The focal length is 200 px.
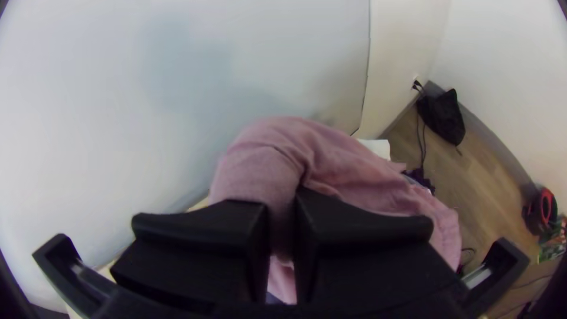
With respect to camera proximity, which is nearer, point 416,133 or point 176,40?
point 176,40

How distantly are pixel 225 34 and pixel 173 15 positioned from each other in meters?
0.081

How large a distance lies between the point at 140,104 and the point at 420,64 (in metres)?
1.189

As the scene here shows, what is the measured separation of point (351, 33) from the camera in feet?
1.324

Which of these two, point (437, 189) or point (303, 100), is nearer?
point (303, 100)

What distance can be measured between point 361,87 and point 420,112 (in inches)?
38.37

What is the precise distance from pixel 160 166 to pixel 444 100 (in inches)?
61.65

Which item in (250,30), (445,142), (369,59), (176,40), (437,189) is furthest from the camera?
(445,142)

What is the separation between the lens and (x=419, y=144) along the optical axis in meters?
1.157

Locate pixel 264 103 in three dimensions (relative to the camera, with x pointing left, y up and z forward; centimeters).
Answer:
(3.6, 6.0, 37.8)

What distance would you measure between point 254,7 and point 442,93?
158.1 centimetres

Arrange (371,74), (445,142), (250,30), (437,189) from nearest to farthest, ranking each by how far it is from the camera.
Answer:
(250,30) < (371,74) < (437,189) < (445,142)

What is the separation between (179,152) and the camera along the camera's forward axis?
12.46 inches

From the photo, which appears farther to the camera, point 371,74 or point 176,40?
point 371,74

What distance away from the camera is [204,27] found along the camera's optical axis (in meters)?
0.220

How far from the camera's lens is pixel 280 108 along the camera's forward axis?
1.365 ft

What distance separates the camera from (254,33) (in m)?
0.273

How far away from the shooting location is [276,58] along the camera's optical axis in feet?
1.073

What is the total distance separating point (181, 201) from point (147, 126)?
0.692ft

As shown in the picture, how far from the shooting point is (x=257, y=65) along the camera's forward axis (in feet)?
1.030

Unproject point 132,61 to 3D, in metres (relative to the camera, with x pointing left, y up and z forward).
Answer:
(0.185, 0.090, 0.183)

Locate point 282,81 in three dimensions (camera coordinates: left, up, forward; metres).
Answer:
(0.003, 0.101, 0.371)

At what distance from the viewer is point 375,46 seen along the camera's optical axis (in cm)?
49.0
